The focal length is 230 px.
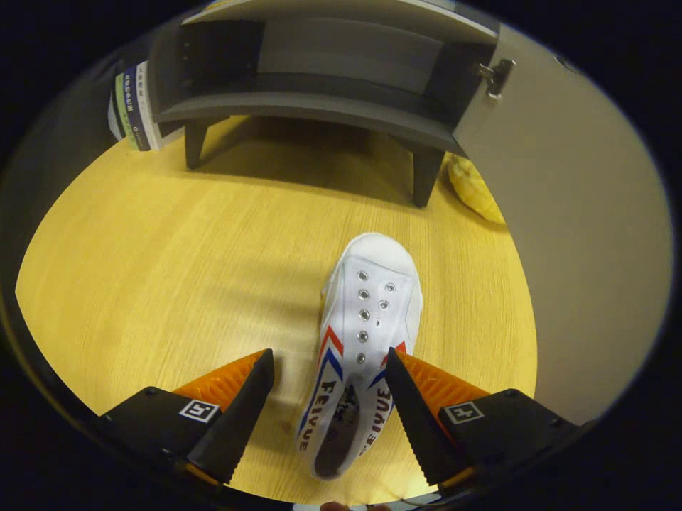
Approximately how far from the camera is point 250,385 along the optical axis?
0.09 meters

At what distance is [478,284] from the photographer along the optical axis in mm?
212

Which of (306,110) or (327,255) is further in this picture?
(327,255)

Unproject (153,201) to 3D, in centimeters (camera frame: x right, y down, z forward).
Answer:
(-24.1, -8.4, 21.9)

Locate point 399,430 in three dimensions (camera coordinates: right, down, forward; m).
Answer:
(0.048, 0.158, 0.128)

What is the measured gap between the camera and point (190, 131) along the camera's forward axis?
19.6cm

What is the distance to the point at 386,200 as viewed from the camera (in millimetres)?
255

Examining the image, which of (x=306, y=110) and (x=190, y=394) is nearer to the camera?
(x=190, y=394)

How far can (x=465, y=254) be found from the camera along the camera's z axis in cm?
23.1

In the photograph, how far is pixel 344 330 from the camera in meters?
0.14

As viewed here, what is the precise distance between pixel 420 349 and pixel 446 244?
130mm

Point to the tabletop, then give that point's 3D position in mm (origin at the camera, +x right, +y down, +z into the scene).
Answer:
[160, 269], at (-175, 13, 177)

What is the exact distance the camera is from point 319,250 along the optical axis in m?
0.21

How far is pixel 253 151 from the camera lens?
0.28m

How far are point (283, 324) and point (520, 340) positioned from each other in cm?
24.7

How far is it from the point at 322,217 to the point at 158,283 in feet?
0.59

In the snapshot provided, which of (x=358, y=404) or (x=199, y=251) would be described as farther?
(x=199, y=251)

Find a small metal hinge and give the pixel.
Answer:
[496,74]

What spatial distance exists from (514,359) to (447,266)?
144 millimetres
